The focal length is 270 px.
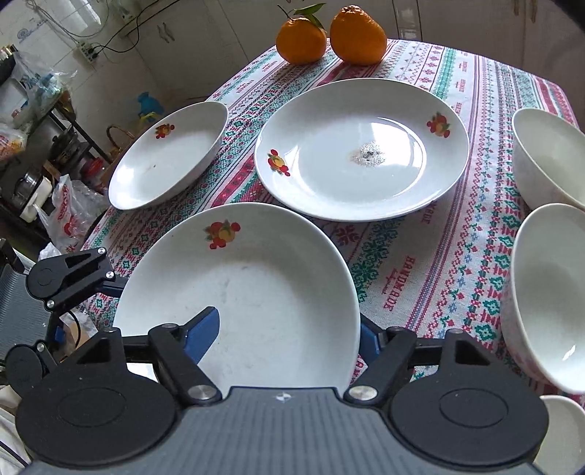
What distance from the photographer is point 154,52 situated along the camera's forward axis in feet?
4.097

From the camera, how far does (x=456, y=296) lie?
148 mm

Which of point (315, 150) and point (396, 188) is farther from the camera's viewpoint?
point (315, 150)

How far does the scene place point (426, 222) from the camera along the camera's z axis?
180mm

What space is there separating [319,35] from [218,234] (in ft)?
1.127

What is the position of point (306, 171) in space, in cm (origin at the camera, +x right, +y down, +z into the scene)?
(2.1, -7.1, 23.4)

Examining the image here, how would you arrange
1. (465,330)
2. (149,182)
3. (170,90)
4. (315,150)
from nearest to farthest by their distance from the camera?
(465,330)
(315,150)
(149,182)
(170,90)

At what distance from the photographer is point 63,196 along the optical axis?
2.854ft

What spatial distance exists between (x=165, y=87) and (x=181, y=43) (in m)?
0.500

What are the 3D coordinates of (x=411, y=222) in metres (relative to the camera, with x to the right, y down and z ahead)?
(0.094, -0.021, 0.184)

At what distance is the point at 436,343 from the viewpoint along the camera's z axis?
0.080 m

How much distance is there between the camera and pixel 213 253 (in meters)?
0.212

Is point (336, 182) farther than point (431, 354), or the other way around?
point (336, 182)

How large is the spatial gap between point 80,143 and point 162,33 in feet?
2.589

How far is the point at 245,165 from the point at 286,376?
0.204m

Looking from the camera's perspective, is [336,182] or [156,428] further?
[336,182]

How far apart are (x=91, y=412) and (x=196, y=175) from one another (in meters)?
0.250

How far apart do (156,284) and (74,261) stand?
0.089 m

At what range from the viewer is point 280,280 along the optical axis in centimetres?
18.7

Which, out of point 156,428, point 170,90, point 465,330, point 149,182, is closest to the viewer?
point 156,428

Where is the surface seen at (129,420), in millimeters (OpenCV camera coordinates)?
(-32, 36, 42)

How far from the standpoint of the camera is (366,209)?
0.607 feet

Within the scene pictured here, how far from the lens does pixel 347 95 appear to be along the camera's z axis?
0.245 metres
